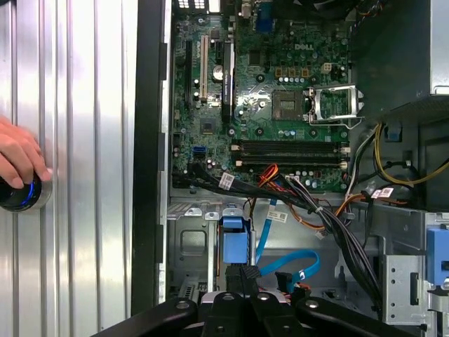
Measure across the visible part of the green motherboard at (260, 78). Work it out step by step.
Actual span ≈ 20.2 cm
Opposite edges: (259, 172), (262, 27)
Apparent span = √((262 − 259)² + (172 − 27)²) = 145 px
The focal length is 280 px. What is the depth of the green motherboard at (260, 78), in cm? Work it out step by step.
Depth = focal length × actual span / apparent span = 280 × 20.2 / 145 = 39.0 cm
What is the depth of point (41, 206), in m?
0.392
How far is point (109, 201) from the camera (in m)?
0.399
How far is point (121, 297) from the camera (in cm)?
39.6
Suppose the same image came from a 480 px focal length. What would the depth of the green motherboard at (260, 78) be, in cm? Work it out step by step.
Depth = focal length × actual span / apparent span = 480 × 20.2 / 145 = 66.9 cm
